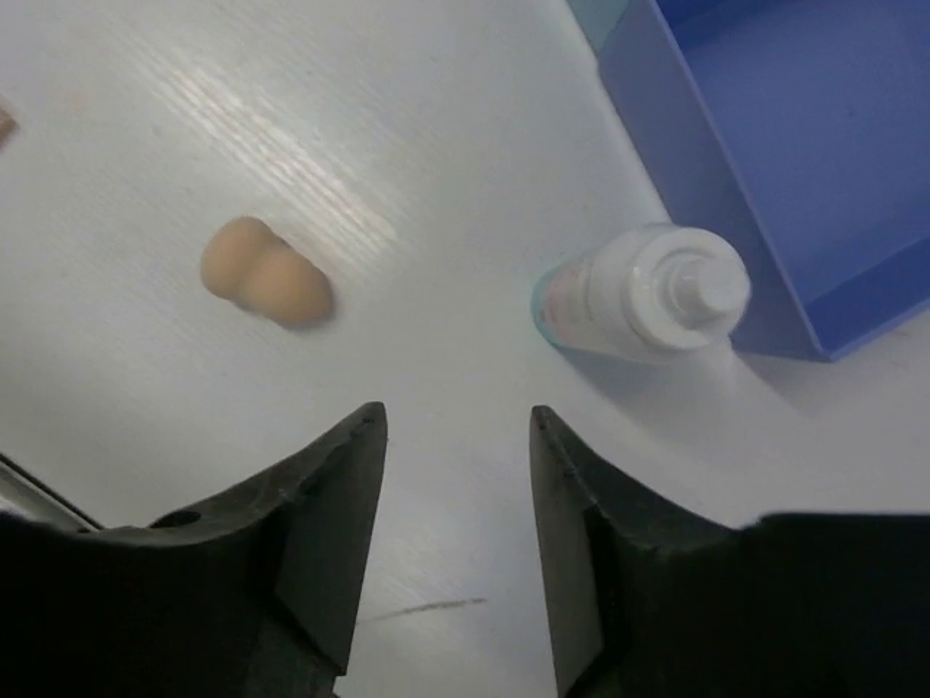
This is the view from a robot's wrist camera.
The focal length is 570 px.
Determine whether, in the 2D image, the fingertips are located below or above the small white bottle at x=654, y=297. below
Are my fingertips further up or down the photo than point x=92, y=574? up
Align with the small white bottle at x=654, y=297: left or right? right
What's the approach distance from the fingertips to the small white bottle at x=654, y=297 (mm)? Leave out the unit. 27
